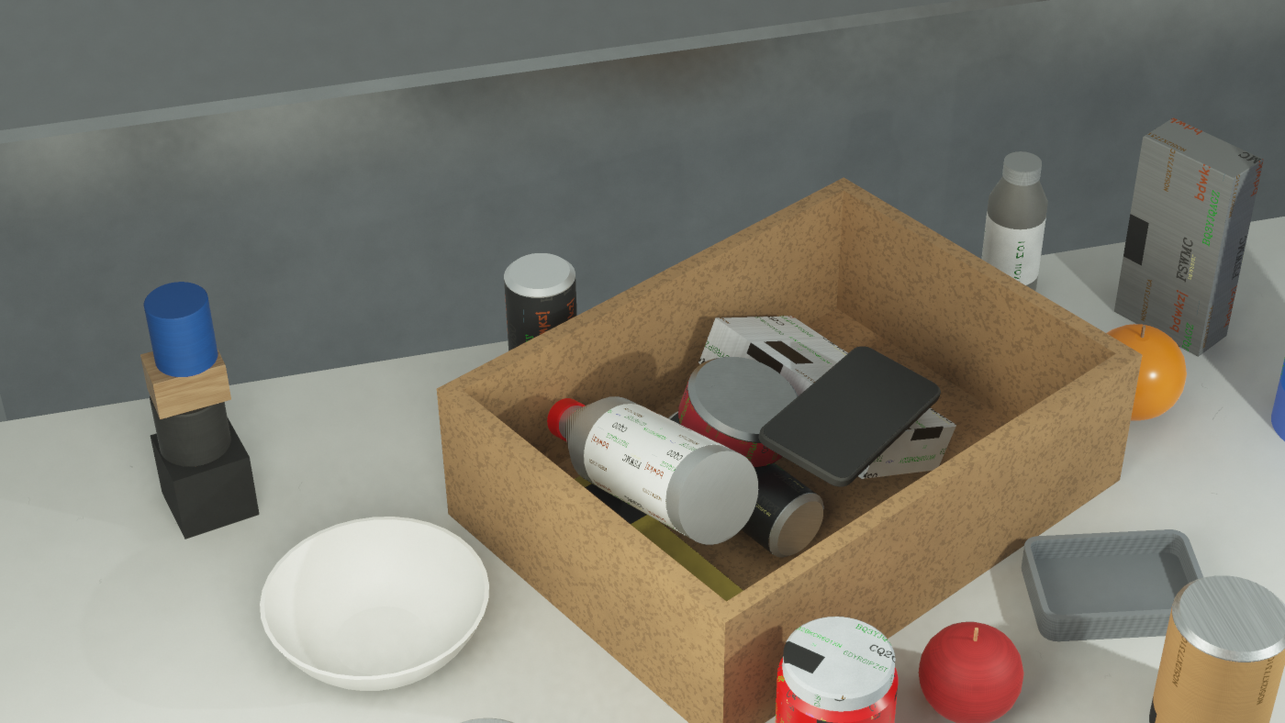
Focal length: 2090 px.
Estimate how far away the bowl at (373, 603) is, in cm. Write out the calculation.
Actual span ≈ 15.2 cm
Edge pixels: (260, 603), (486, 603)
Span in the image = 486 - 260 = 226 px
Distance from the camera = focal length * actual span / span in the image = 2090 * 15.2 / 226 = 140.6 cm
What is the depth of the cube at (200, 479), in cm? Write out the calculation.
Actual span ≈ 6.6 cm
Edge pixels: (161, 488), (250, 469)
Span in the image = sqrt((250 - 161)^2 + (488 - 469)^2) = 91 px
Distance from the camera = focal length * actual span / span in the image = 2090 * 6.6 / 91 = 151.6 cm
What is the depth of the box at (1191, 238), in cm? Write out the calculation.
Actual span ≈ 9.1 cm
Edge pixels: (1128, 225), (1244, 249)
Span in the image = sqrt((1244 - 1128)^2 + (249 - 225)^2) = 118 px
Distance from the camera = focal length * actual span / span in the image = 2090 * 9.1 / 118 = 161.2 cm
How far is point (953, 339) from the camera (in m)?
1.623
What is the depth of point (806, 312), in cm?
169.8
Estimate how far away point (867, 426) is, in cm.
147.7
